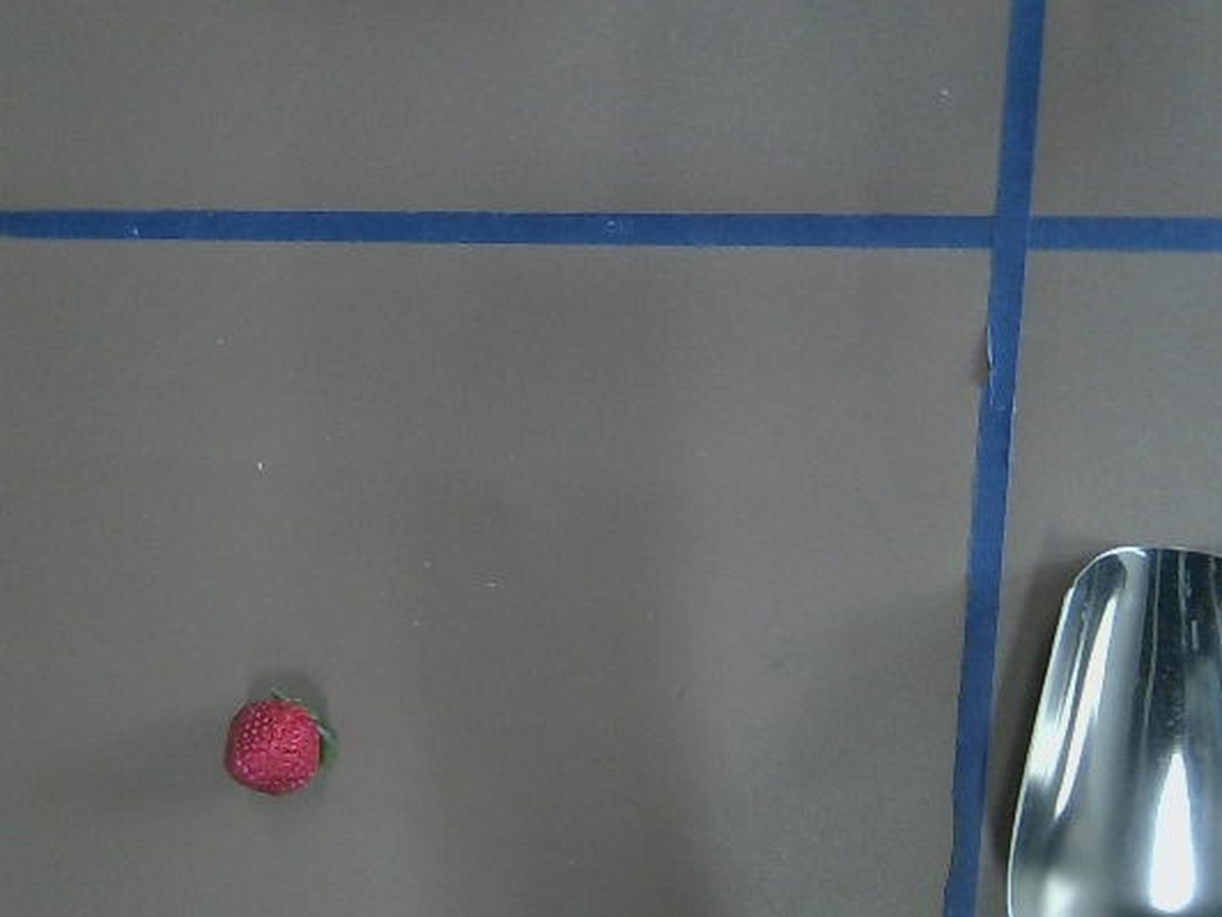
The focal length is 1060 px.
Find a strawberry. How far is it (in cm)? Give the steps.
Location: (279, 741)
Edge pixels: (234, 716), (314, 774)
Span in pixels = √((314 − 234)² + (774 − 716)²) = 99 px
Actual span ≈ 3.3 cm
Distance from the camera = focal length × actual span / span in pixels = 1060 × 3.3 / 99 = 35.3 cm
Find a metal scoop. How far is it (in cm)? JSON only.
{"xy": [1163, 872], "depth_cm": 31.4}
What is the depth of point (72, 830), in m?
0.39
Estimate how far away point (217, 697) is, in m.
0.37
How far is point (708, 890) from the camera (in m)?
0.35
